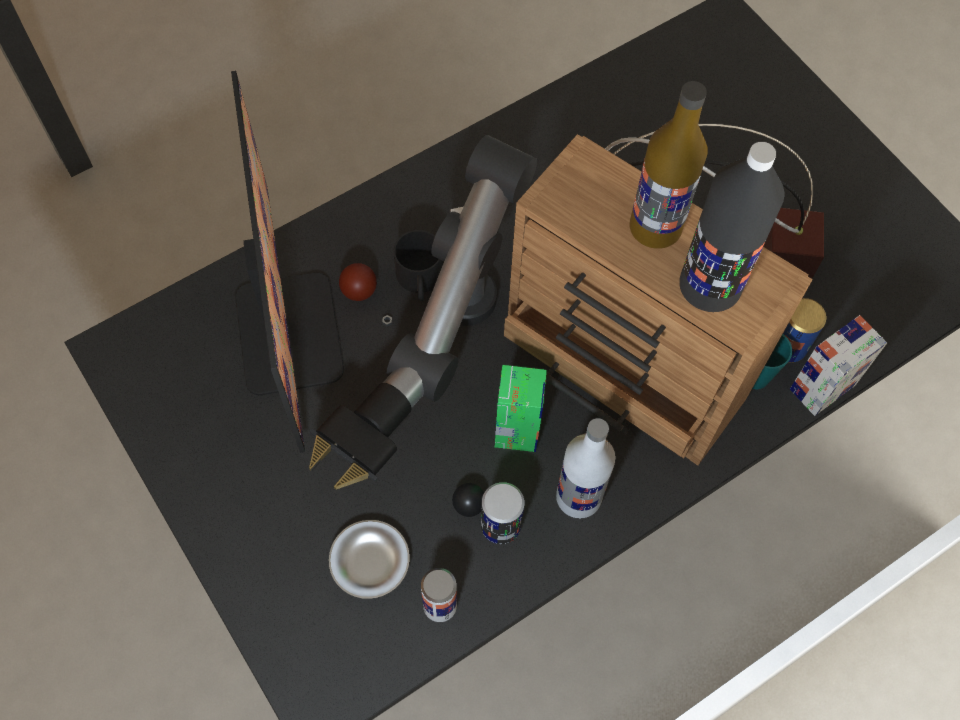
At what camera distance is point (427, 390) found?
186.2 cm

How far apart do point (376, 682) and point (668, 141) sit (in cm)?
93.0

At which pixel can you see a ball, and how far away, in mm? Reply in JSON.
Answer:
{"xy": [357, 282], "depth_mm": 2021}

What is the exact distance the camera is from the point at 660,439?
6.072 feet

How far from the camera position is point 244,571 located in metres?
1.86

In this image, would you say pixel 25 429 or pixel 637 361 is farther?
pixel 25 429

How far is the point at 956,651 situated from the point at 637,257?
1.58 m

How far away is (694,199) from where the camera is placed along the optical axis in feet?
7.15

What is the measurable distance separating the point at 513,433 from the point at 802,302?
53.5 cm

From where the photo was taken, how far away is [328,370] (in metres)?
2.01

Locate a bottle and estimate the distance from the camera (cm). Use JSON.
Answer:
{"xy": [670, 173], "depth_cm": 147.5}

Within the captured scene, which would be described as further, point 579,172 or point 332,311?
point 332,311

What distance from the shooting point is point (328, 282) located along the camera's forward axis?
2.08 metres

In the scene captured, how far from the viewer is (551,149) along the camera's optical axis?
222.2 centimetres

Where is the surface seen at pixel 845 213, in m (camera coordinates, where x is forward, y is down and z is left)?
(2.170, -0.274, -0.683)

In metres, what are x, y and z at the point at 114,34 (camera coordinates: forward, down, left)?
(3.404, -0.954, 1.071)

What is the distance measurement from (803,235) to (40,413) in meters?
1.90

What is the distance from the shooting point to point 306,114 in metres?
3.29

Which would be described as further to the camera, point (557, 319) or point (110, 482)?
point (110, 482)
